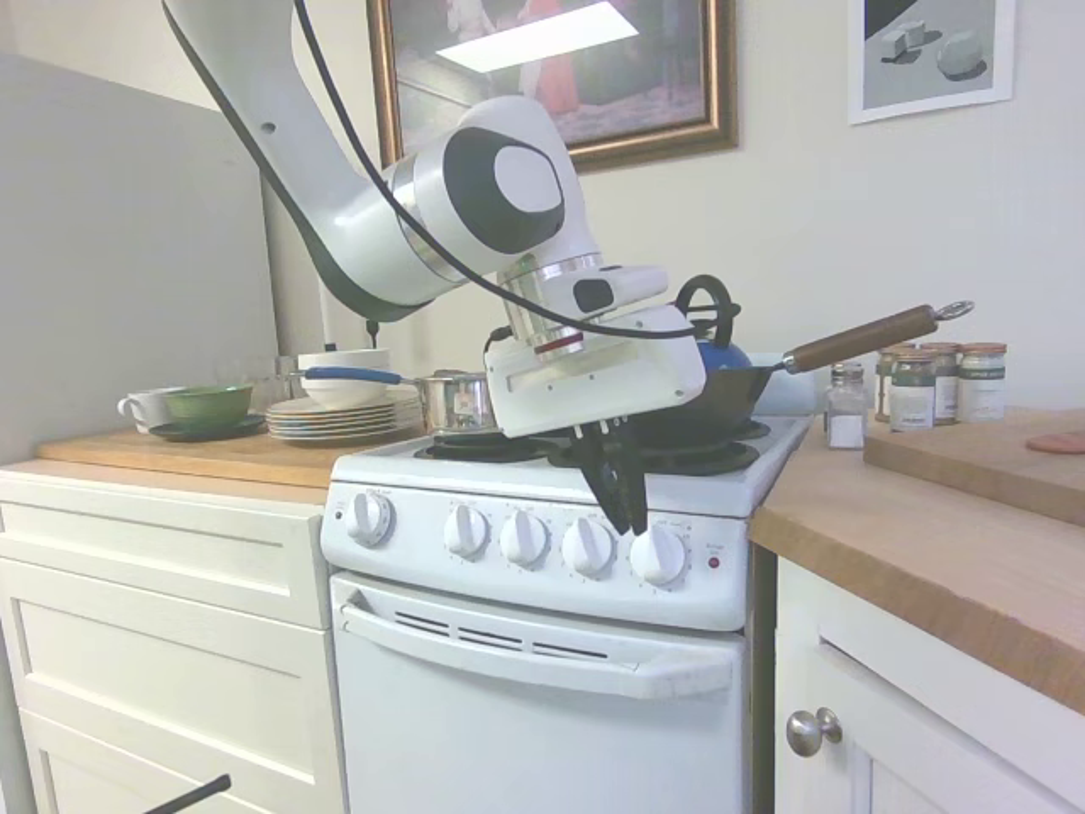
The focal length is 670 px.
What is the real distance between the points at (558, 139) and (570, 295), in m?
0.123
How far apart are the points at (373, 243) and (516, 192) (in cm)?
10.3
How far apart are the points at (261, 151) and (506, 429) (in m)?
0.288
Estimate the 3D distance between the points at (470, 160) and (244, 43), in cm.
15.1
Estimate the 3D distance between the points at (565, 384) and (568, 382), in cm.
0.4
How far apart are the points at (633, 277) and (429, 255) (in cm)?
14.2
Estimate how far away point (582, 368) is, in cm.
52.7
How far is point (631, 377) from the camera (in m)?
0.495
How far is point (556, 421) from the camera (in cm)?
55.7
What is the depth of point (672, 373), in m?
0.469
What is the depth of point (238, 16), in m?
0.388
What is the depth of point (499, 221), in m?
0.419
